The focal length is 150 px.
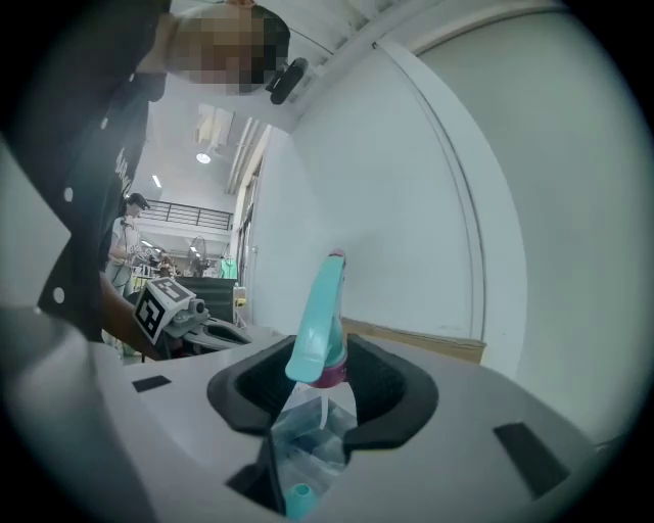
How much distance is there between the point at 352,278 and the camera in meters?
0.626

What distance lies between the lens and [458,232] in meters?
0.339

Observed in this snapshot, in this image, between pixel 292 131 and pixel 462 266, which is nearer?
pixel 462 266

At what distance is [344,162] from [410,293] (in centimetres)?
68.9

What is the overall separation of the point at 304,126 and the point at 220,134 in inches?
168.46

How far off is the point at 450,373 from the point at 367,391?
1.97 inches

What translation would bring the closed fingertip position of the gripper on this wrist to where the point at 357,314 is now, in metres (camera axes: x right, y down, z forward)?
(0.128, 0.163, 0.477)

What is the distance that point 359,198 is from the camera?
0.634m

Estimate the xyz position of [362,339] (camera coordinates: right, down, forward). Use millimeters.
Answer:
(23, 51, 91)

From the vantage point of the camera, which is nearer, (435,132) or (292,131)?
(435,132)

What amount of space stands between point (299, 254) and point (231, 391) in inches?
37.60

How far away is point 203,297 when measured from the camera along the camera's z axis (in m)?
1.052

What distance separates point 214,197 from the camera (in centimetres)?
464.9

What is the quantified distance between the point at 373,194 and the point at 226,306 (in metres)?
1.357

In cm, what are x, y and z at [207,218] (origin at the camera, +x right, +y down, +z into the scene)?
(-416.9, -145.2, 460.2)

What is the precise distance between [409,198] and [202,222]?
20.248ft

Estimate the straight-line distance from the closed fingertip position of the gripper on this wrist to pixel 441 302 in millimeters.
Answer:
413

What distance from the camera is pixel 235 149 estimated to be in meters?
3.888

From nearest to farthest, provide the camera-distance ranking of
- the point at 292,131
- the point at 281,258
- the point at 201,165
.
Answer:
the point at 281,258 → the point at 292,131 → the point at 201,165

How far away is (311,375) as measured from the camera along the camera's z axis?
67 millimetres

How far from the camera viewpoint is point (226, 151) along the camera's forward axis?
3.908m

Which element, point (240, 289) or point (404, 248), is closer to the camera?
point (404, 248)

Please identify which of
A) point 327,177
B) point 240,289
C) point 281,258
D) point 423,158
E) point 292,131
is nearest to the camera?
point 423,158

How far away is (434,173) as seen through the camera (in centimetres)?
38.9

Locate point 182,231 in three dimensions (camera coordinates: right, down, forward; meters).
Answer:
(-4.746, -0.921, 3.994)

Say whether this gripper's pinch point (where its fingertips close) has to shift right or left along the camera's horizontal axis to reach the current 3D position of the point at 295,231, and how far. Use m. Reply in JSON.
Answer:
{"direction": "left", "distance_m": 0.208}

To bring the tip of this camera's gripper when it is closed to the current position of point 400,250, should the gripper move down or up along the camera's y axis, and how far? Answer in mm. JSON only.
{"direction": "up", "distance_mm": 81}
